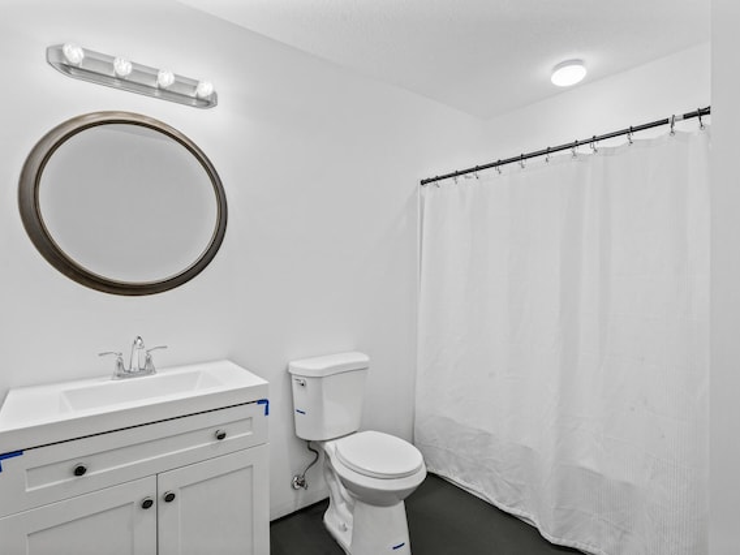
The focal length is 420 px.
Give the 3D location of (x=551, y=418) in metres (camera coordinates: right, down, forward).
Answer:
(0.90, 0.70, 2.11)

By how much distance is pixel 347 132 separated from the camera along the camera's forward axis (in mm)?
2436

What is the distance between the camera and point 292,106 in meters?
2.20

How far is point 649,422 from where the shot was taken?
1.79 meters

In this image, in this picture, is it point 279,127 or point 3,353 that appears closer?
point 3,353

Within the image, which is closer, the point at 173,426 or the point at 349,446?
the point at 173,426

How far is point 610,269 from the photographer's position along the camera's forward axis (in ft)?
6.34

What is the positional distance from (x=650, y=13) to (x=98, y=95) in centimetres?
242

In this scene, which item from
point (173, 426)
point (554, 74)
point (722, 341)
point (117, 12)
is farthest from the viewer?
point (554, 74)

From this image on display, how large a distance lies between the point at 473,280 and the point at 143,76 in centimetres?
194

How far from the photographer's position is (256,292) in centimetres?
207

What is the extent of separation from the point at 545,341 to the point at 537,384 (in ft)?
0.74

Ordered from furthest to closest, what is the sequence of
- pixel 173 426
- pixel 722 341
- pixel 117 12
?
pixel 117 12, pixel 173 426, pixel 722 341

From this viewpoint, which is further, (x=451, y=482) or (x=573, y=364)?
(x=451, y=482)

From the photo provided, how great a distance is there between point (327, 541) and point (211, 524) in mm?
735

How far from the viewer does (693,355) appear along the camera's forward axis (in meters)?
1.68

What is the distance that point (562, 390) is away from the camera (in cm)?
208

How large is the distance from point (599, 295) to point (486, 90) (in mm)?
1522

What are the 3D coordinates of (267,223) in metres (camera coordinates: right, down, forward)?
(-0.52, -0.27, 2.11)

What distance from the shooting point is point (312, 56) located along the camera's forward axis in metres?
2.27

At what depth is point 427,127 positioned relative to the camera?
2843 mm

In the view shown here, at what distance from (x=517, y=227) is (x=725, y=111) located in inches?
44.6

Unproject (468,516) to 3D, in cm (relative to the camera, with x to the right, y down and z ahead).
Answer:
(52, 127, 224)
